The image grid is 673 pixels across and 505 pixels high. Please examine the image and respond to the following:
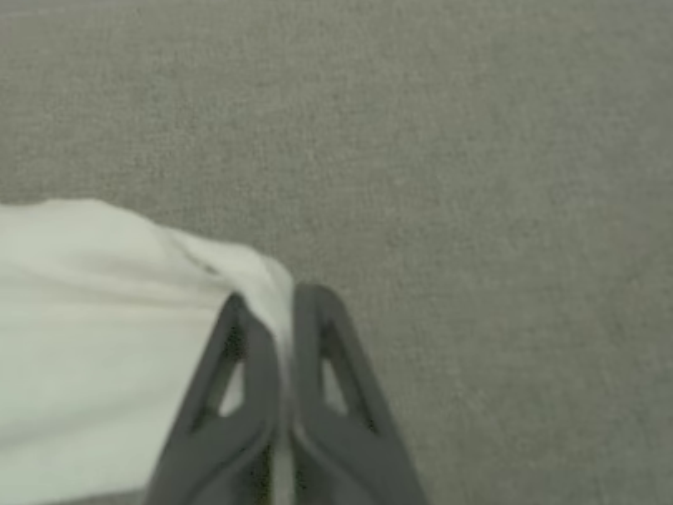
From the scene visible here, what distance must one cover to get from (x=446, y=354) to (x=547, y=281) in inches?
1.50

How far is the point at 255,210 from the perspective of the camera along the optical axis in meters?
0.25

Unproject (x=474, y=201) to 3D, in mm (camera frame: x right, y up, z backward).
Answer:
(42, 16, -252)

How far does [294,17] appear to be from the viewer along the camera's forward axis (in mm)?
305

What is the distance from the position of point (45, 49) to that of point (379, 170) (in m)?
0.14

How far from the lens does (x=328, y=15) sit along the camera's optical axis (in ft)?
1.00

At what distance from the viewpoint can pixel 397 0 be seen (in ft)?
1.02

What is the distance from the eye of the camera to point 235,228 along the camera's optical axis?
244 millimetres

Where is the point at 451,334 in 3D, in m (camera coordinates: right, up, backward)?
(0.031, -0.022, -0.227)

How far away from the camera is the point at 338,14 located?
306mm

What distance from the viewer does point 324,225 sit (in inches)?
9.68

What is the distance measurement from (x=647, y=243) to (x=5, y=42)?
23.6 cm

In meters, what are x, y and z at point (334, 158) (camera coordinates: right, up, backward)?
(-0.001, 0.030, -0.260)

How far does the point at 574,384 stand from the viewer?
221mm

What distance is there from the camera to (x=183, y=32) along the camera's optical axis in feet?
0.98

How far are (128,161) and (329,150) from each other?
65 millimetres

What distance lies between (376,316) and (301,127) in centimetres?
7.4
